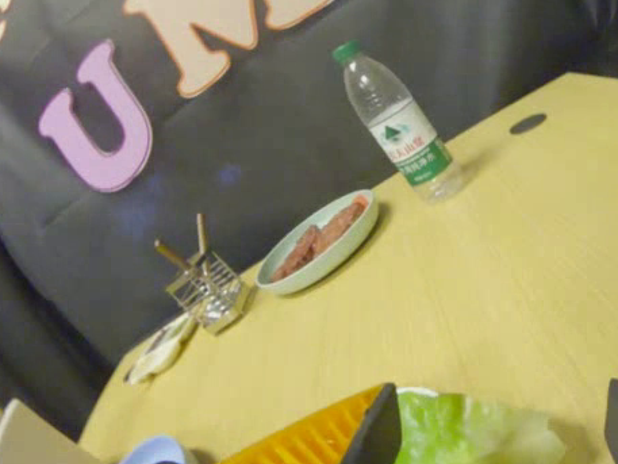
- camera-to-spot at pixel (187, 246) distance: 0.998 m.
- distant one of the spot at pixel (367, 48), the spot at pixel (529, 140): The spot at pixel (367, 48).
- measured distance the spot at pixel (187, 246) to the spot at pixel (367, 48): 0.609 m.
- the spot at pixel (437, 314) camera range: 0.326 m.
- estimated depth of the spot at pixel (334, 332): 0.416 m.
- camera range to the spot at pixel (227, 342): 0.603 m.
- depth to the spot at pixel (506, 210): 0.391 m.
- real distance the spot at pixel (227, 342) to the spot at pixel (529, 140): 0.518 m.
